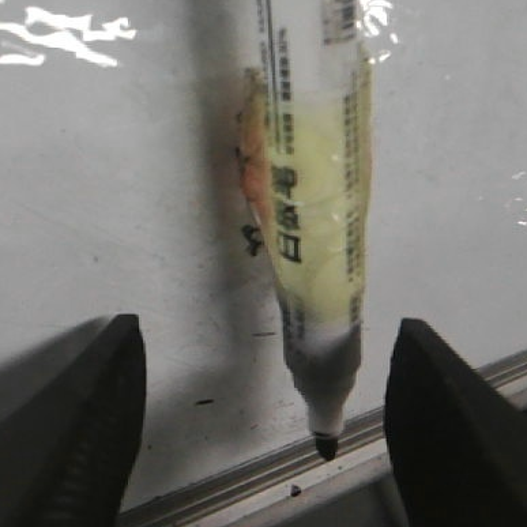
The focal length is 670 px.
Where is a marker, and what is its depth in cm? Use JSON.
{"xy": [313, 147], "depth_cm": 10.4}
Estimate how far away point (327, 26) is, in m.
0.10
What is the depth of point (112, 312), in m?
0.12
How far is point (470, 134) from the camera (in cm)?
15.9
